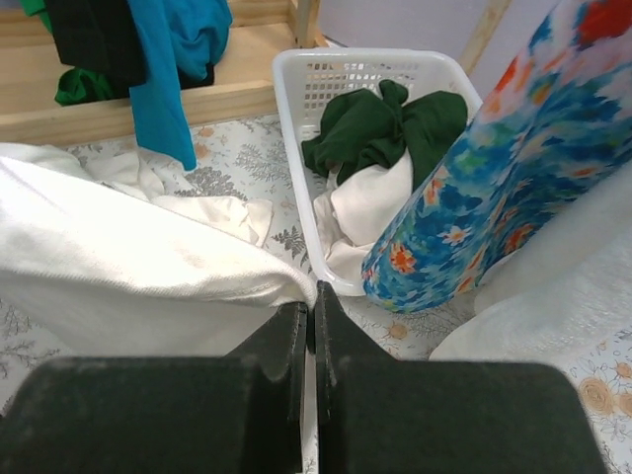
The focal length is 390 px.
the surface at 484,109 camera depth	16.5 centimetres
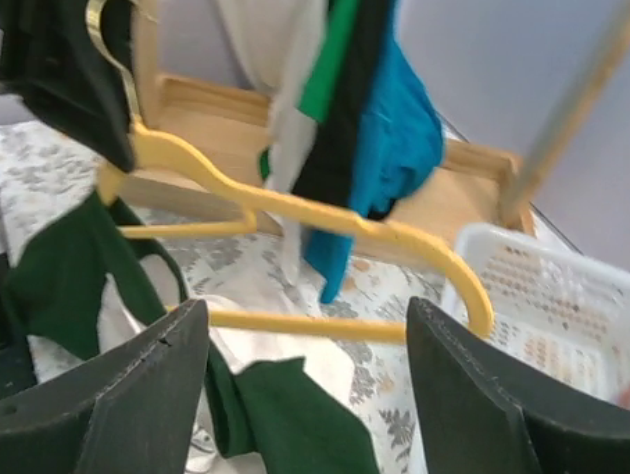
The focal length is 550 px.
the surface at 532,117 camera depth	83.4 centimetres
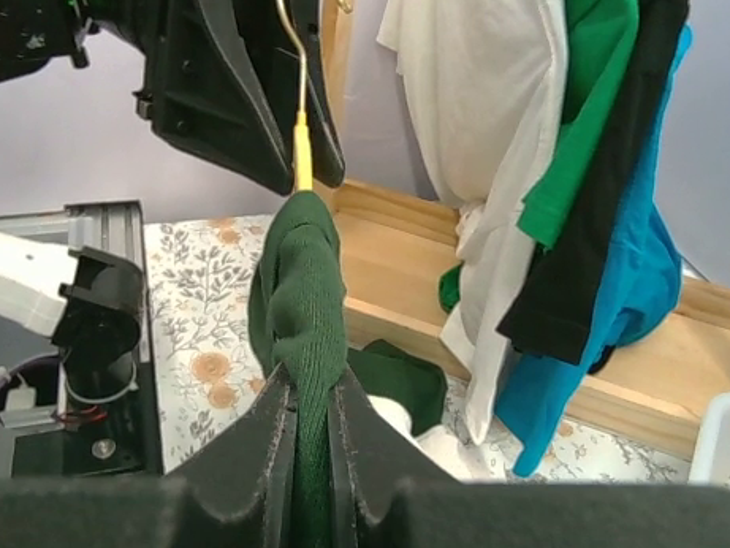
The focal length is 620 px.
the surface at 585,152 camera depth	36.2 centimetres
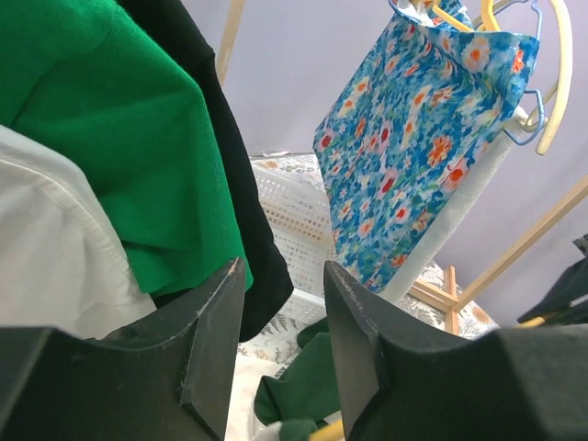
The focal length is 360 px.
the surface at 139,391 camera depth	5.3 centimetres
